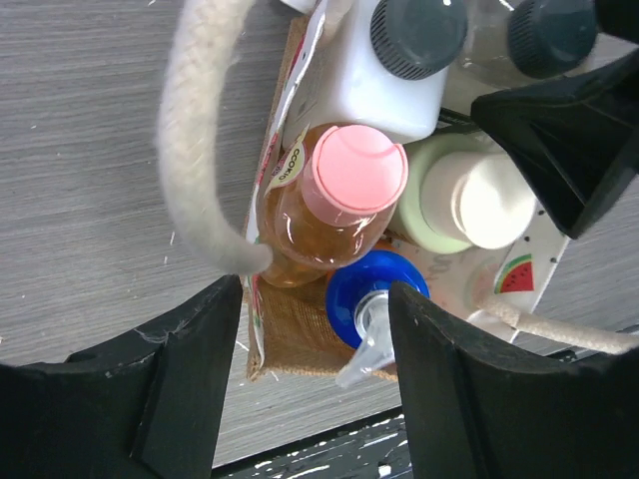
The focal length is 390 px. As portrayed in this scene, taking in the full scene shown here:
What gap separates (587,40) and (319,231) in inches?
5.50

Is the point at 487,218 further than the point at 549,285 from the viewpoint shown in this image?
No

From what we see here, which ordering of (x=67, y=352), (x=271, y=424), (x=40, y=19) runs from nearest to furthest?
(x=40, y=19) < (x=67, y=352) < (x=271, y=424)

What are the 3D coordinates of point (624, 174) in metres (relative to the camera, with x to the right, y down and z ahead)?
(0.095, -0.021, 0.120)

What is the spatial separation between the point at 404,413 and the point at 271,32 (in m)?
0.284

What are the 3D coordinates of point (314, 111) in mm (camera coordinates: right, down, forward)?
(-2, -58, 174)

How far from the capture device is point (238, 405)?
0.330m

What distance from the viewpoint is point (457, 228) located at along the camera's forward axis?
0.189m

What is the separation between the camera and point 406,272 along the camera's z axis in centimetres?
19.7

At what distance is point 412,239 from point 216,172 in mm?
163

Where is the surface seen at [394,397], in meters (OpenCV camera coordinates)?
(0.072, 0.149, 0.371)

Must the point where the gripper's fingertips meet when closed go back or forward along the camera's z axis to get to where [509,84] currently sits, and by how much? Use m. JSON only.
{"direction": "forward", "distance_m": 0.034}

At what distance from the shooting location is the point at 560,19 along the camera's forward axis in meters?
0.161

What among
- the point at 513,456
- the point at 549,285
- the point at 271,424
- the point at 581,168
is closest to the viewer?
the point at 513,456

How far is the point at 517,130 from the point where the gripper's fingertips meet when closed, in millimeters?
112

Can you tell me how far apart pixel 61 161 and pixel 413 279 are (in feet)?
0.816

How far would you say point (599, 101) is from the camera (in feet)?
0.379

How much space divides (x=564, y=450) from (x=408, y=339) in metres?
0.067

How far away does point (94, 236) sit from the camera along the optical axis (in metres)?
0.280

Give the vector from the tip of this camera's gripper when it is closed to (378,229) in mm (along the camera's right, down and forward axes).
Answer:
(26, -22, 10)

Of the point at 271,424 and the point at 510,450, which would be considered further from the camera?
the point at 271,424

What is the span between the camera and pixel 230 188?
304 millimetres

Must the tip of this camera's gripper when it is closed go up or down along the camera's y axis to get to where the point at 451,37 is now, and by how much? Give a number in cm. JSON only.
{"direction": "up", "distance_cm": 9.2}

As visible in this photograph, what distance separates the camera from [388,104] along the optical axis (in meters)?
0.157

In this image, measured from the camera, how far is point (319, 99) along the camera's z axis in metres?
0.169

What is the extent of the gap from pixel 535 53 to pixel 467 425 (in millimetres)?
161

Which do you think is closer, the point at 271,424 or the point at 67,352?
the point at 67,352
